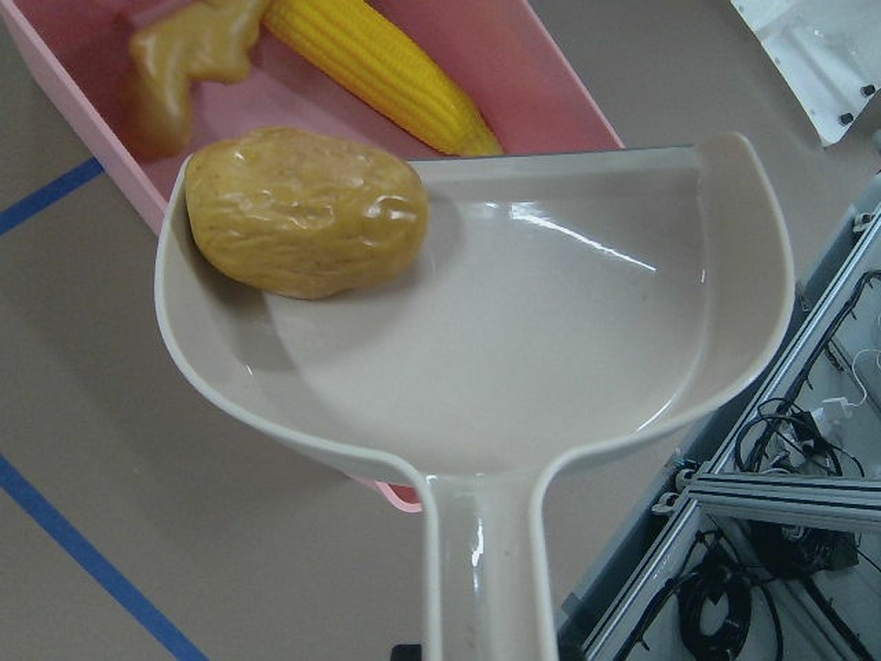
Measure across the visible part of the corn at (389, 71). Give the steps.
Actual size ≈ 4.7 cm
Endpoints: (367, 102), (412, 41)
Size in the image = √((412 − 367)² + (102 − 41)²) = 76 px
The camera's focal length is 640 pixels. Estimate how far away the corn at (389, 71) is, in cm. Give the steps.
Distance from the camera = focal length × actual size / size in the image = 640 × 4.7 / 76 = 39.6 cm
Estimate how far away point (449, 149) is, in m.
0.422
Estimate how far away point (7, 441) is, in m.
0.322
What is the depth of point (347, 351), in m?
0.234
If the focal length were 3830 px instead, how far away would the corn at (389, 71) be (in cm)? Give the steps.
Distance from the camera = focal length × actual size / size in the image = 3830 × 4.7 / 76 = 236.9 cm
